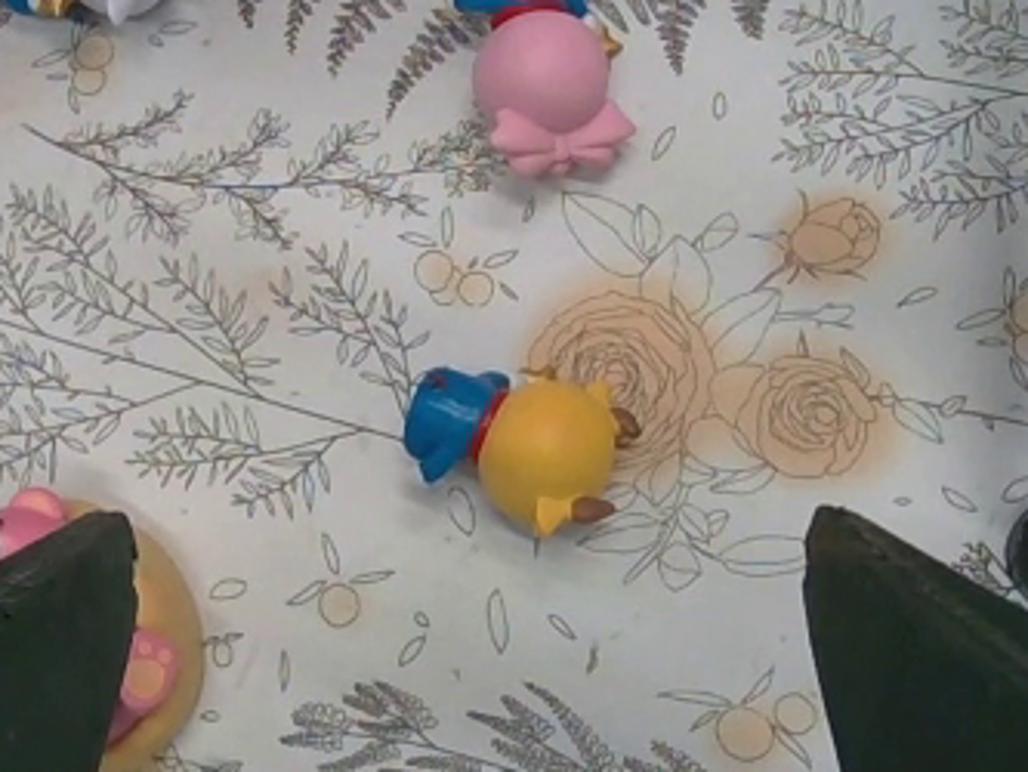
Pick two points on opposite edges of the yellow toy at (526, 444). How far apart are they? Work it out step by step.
True size ≈ 4.2 cm
Endpoints: (412, 408), (612, 472)
Size in pixels = √((612 - 412)² + (472 - 408)²) = 210 px
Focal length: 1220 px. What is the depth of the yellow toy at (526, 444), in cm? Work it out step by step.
Depth = focal length × true size / size in pixels = 1220 × 4.2 / 210 = 24.4 cm
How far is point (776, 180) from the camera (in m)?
0.267
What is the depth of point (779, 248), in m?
0.264
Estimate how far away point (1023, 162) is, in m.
0.259
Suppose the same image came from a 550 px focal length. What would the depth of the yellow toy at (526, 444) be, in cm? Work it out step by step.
Depth = focal length × true size / size in pixels = 550 × 4.2 / 210 = 11.0 cm
